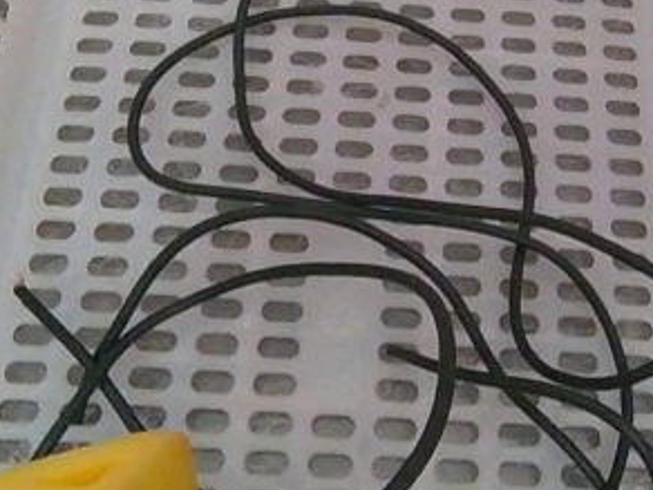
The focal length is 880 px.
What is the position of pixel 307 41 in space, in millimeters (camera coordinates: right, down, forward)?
(-6, -61, 261)

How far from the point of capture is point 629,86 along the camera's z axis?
253mm

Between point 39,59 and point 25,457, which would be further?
point 39,59

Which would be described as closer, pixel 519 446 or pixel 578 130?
pixel 519 446

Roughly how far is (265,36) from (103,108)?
1.99 inches

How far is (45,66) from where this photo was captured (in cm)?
26.0

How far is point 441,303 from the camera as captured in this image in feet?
0.753

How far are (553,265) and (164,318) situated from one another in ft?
0.339

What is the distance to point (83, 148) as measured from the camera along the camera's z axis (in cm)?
25.4

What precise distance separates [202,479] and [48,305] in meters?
0.061

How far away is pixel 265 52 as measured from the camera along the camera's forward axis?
26.0 cm

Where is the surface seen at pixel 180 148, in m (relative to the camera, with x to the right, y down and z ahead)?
(-0.041, -0.027, 0.252)

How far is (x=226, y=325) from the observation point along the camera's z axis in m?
0.237

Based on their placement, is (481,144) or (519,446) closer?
(519,446)

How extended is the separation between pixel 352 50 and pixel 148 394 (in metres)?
0.111

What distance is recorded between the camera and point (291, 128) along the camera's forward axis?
0.829 ft

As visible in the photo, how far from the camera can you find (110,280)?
0.242 meters
